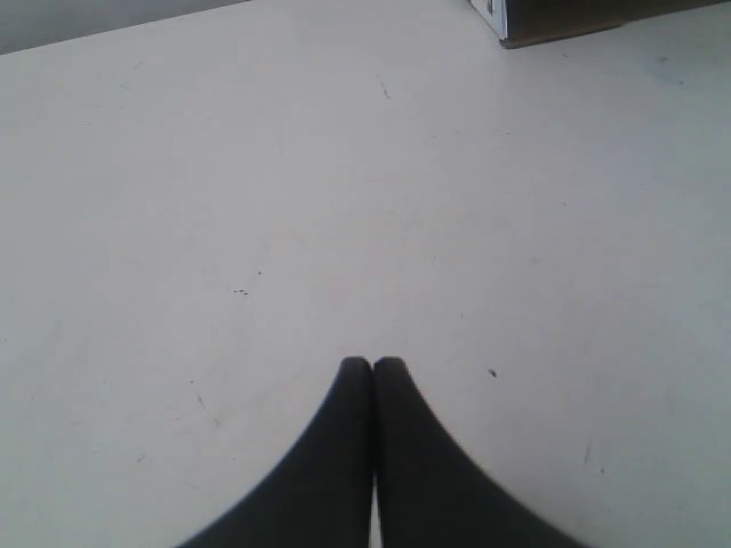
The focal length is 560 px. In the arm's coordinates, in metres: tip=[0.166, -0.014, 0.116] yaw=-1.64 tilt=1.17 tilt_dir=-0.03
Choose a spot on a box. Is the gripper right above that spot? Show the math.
Box: at (521, 23)
Going straight down, the gripper lands: below the image
Gap right in the image ≈ 0.113 m
Gap up in the image ≈ 0.376 m
Image right, in the arm's axes = (cos(yaw), sin(yaw)) = (cos(-1.64), sin(-1.64)) = (-0.069, -0.998)
Image up, in the arm's axes = (-sin(yaw), cos(yaw)) = (0.998, -0.069)
Move = gap right × image right + gap up × image up = 0.113 × (-0.069, -0.998) + 0.376 × (0.998, -0.069) = (0.367, -0.139) m
New position = tip + move = (0.166, -0.014) + (0.367, -0.139) = (0.533, -0.153) m
Length of the move = √(0.367² + (-0.139)²) = 0.392 m
Lined up (within 0.02 m)? 0.392 ≥ 0.02, so no
